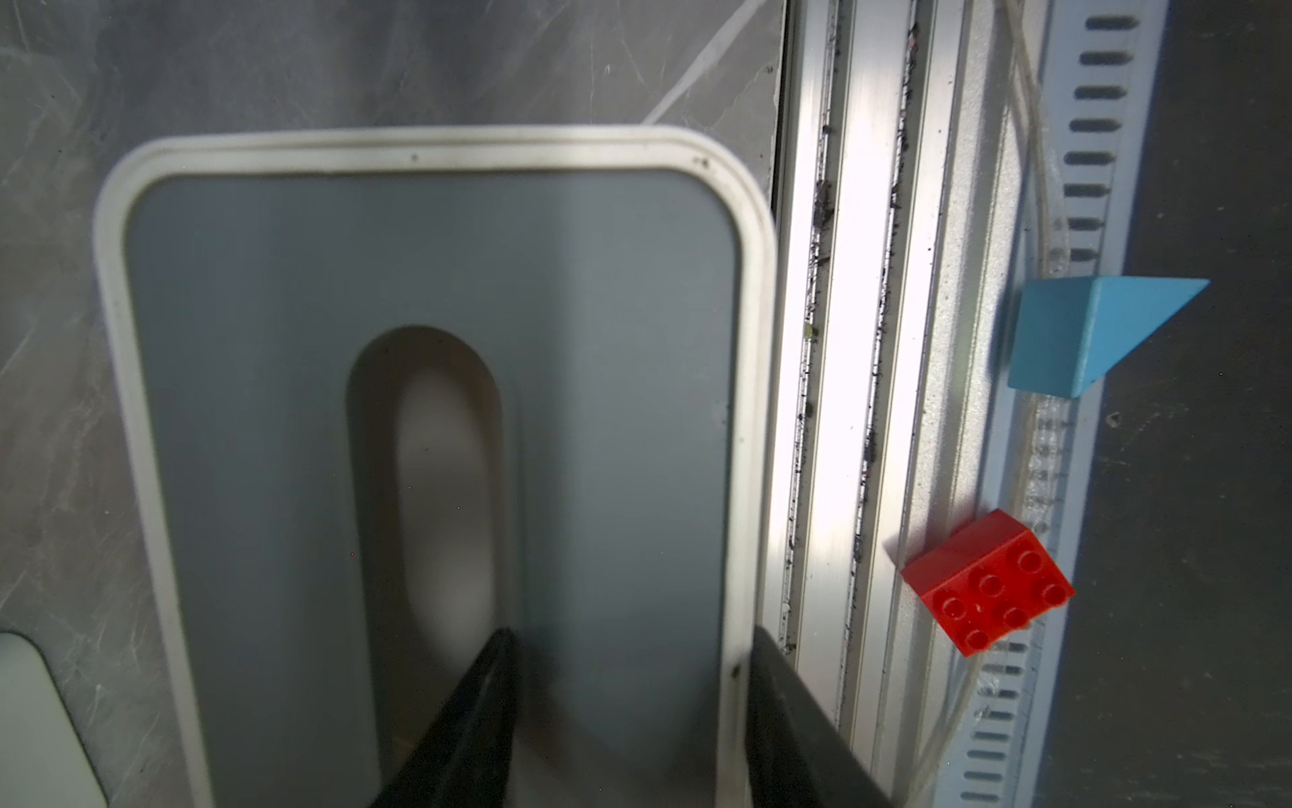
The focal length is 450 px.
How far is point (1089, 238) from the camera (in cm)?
17.7
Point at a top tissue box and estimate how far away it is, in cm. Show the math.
Position in the image: (434, 279)
Edge pixels: (131, 466), (762, 466)
Apparent size = 762 − 131 = 631 px
True size ≈ 11.4 cm
Depth = focal length × true size / apparent size = 450 × 11.4 / 631 = 8.1 cm
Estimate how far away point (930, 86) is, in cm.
17.5
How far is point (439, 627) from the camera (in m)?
0.087
